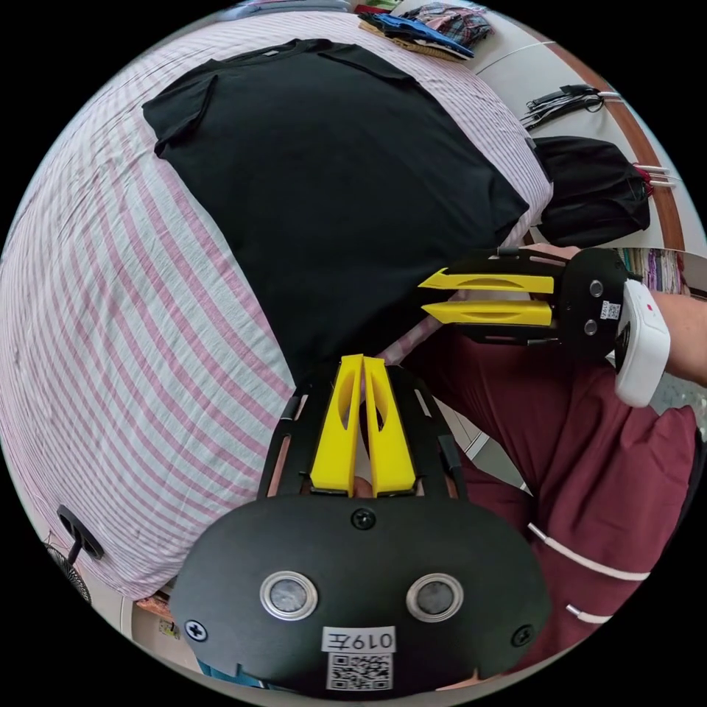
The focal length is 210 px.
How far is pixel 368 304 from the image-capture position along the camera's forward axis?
0.220 meters

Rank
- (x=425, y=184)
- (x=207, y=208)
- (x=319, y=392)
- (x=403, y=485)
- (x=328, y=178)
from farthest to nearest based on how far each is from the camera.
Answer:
(x=425, y=184)
(x=328, y=178)
(x=207, y=208)
(x=319, y=392)
(x=403, y=485)

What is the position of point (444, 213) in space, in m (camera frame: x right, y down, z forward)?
(0.123, -0.201, 0.232)

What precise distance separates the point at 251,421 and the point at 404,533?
0.674 ft

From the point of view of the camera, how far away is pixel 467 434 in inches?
50.77

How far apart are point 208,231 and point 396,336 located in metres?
0.247

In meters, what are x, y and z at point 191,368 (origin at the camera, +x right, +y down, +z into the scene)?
(-0.174, 0.011, 0.177)

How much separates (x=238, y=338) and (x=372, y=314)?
14.4 cm

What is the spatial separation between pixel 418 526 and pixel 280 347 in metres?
0.197

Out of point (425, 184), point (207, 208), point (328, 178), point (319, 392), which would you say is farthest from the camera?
point (425, 184)

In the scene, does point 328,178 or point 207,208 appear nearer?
point 207,208

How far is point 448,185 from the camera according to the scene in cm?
23.1

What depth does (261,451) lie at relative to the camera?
8.28 inches

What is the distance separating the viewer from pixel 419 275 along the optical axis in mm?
232

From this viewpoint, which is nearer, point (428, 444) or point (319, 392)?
point (428, 444)

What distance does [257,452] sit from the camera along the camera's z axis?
0.683ft

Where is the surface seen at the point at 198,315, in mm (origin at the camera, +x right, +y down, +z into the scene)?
(-164, -44, 175)

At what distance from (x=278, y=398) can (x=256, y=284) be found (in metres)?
0.121

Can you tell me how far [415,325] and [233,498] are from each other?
33.2cm

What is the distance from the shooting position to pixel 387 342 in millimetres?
238

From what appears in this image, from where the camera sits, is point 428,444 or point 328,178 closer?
point 428,444

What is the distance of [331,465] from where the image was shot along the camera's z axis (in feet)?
0.217

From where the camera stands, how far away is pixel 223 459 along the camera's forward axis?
195mm
